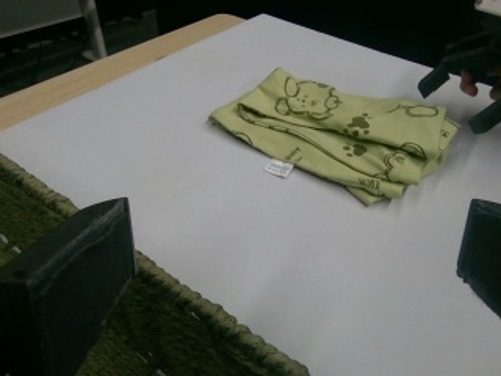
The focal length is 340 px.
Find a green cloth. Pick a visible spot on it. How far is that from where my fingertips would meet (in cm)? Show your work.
Where the fingertips would meet: at (295, 210), depth ≈ 11.4 cm
Green cloth: at (370, 143), depth ≈ 37.2 cm
Forward = object depth - fingertip depth = 37.2 - 11.4 = 25.8 cm
Right of the fingertips ≈ 10.4 cm
Down from the fingertips ≈ -5.7 cm
Total distance = sqrt(forward^2 + right^2 + down^2) = sqrt(25.8^2 + 10.4^2 + (-5.7)^2) = 28.4 cm
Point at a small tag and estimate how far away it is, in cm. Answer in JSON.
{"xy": [279, 168], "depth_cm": 35.3}
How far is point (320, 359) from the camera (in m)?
0.23
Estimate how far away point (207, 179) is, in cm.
33.6
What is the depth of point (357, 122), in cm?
37.6
